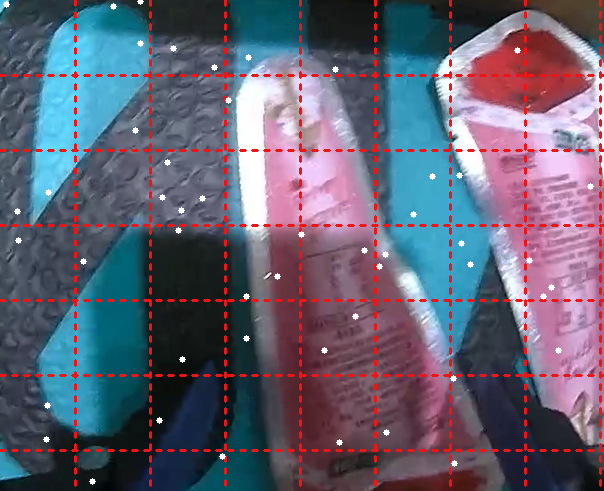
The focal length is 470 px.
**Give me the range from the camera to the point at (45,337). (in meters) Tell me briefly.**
The depth is 0.114 meters.

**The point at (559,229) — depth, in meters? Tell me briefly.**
The depth is 0.128 meters.

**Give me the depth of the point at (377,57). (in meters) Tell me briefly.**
The point at (377,57) sits about 0.129 meters away.

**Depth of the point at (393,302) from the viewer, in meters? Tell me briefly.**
It's roughly 0.127 meters from the lens.

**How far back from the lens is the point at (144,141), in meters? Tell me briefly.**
It's about 0.119 meters away.

